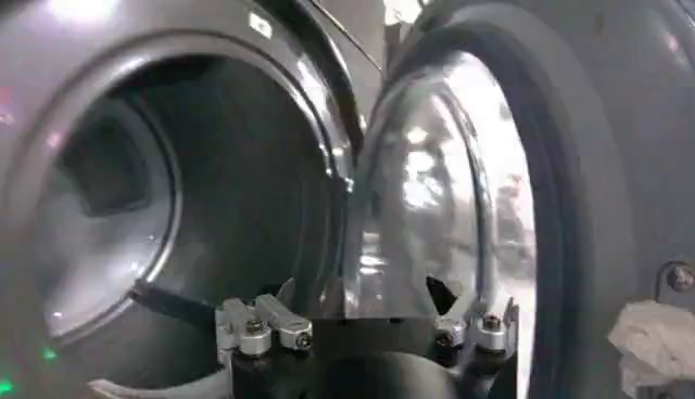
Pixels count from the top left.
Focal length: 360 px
the surface at 384,34 depth (from camera): 73.2 cm.
